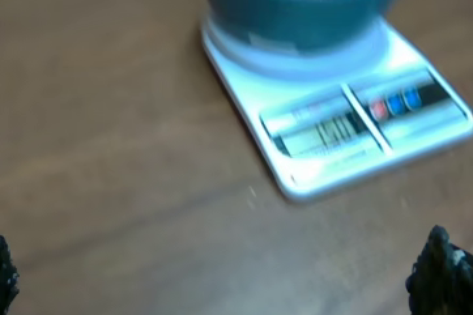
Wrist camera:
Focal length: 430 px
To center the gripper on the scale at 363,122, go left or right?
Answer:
Right, no doubt.
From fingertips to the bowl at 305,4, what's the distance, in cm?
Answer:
19.8 cm in a straight line.
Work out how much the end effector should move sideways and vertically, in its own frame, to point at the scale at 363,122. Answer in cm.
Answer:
The gripper should go 10.1 cm to the right and 6.8 cm down.
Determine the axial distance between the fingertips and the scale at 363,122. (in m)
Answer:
Estimated 0.196 m.
